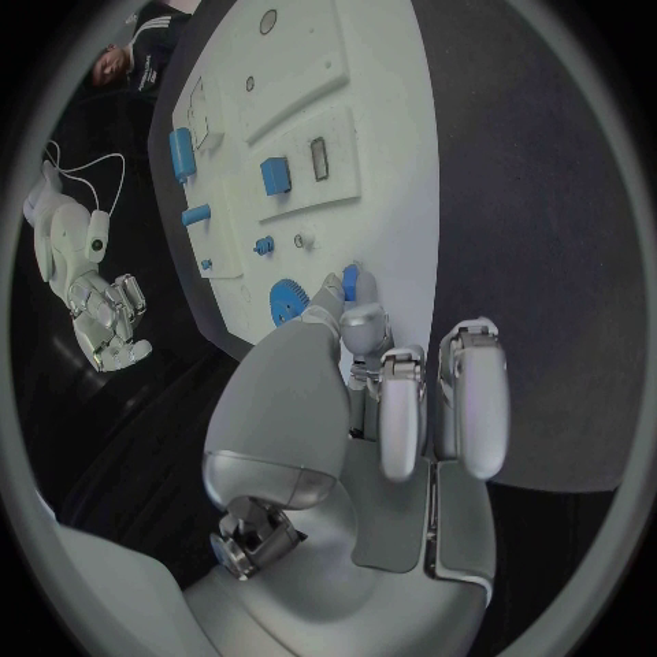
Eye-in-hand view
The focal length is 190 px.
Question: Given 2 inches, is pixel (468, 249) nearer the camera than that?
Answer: nope

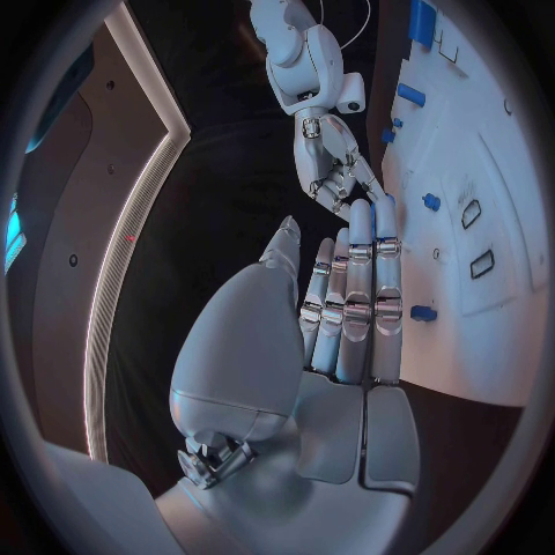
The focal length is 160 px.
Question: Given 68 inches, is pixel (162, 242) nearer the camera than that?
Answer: yep

